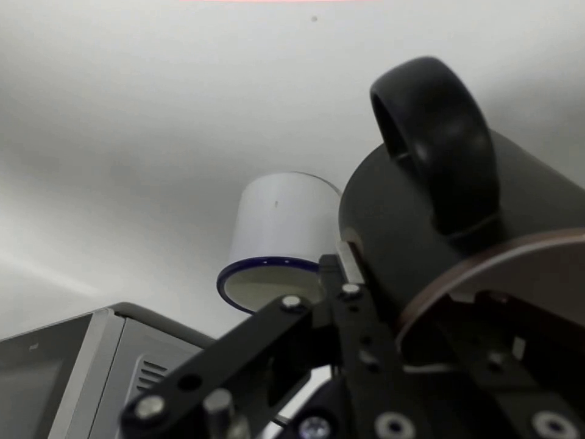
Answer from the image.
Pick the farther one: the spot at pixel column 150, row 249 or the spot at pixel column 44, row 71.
the spot at pixel column 150, row 249
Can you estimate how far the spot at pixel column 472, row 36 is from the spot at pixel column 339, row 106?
7.8cm
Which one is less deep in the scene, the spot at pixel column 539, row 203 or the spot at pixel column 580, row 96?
the spot at pixel column 539, row 203
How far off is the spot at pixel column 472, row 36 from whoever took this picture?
22.2cm
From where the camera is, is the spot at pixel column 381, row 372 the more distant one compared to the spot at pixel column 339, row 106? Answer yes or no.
no
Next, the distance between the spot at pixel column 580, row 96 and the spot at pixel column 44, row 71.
30.5cm
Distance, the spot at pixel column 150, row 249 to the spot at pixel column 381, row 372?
35.1cm
